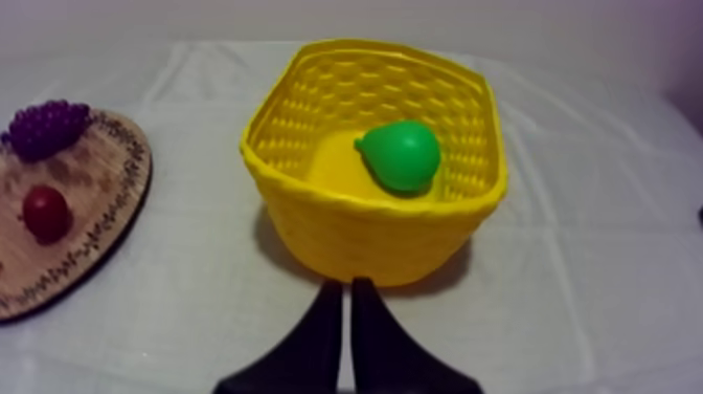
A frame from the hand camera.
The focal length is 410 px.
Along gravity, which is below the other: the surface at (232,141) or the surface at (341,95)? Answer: surface at (232,141)
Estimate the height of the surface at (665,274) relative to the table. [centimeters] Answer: 0.0
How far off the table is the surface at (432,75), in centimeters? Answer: 8.3
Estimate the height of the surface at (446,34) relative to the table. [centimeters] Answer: 3.1
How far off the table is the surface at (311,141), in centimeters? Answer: 1.7
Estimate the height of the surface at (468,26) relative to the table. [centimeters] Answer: 5.1
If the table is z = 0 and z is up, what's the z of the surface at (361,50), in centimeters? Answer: 9.6
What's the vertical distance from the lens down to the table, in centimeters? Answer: 26.7
